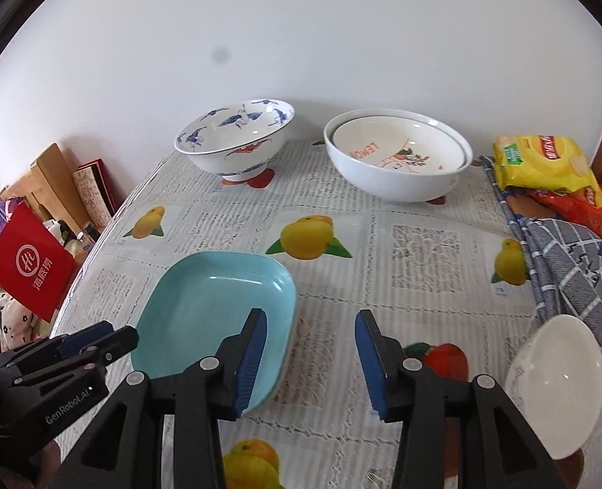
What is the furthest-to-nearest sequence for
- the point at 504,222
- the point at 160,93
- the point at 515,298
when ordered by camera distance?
the point at 160,93
the point at 504,222
the point at 515,298

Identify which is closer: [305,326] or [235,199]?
[305,326]

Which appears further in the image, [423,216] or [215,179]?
[215,179]

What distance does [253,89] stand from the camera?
38.5 cm

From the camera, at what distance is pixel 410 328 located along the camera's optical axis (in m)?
0.20

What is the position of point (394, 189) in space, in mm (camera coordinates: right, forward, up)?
(100, 256, 60)

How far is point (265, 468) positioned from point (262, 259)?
178 mm

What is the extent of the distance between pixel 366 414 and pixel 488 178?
15.36 inches

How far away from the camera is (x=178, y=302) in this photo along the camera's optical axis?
22.6cm

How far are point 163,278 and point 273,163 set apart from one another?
254mm

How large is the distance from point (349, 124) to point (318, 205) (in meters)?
0.14

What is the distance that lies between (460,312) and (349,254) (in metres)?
0.13

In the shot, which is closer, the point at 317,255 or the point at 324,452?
the point at 324,452

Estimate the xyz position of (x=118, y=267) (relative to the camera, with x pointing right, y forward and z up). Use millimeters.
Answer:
(-253, 285, -29)

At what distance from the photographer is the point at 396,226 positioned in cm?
26.9

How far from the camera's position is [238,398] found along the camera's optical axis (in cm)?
6.2

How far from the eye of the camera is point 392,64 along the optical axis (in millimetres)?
309

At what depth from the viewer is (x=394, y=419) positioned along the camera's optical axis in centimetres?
5.8

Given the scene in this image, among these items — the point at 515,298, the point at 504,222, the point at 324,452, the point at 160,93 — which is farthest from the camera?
the point at 160,93

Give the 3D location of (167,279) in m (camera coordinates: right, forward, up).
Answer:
(-0.131, 0.224, -0.033)

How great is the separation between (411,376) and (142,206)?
17.09 inches

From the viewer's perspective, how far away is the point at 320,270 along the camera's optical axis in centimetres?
25.2

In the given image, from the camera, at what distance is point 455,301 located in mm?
209
